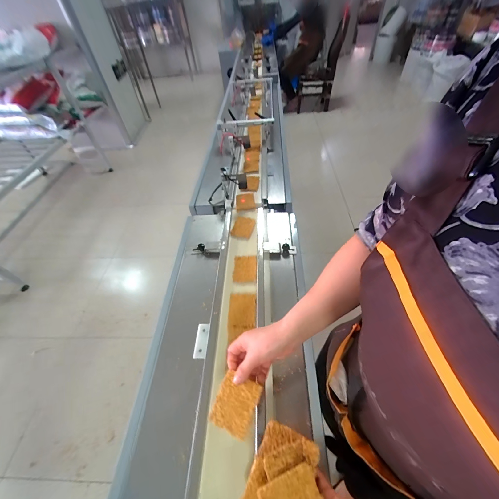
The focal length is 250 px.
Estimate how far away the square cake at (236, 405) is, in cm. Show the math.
Edge pixels: (254, 381), (232, 436)
True size: about 10.1 cm
Size in the image = sqrt((254 - 232)^2 + (436 - 381)^2) = 59 px
Distance = focal length * true size / size in the image = 250 * 10.1 / 59 = 42.8 cm
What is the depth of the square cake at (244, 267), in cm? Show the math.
Edge pixels: (244, 255), (244, 283)
True size: about 8.0 cm
Size in the image = 283 - 255 = 28 px
Distance = focal length * true size / size in the image = 250 * 8.0 / 28 = 71.4 cm
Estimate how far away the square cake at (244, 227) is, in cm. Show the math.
Edge pixels: (246, 217), (238, 238)
True size: about 8.0 cm
Size in the image = sqrt((246 - 238)^2 + (238 - 217)^2) = 22 px
Distance = focal length * true size / size in the image = 250 * 8.0 / 22 = 90.9 cm
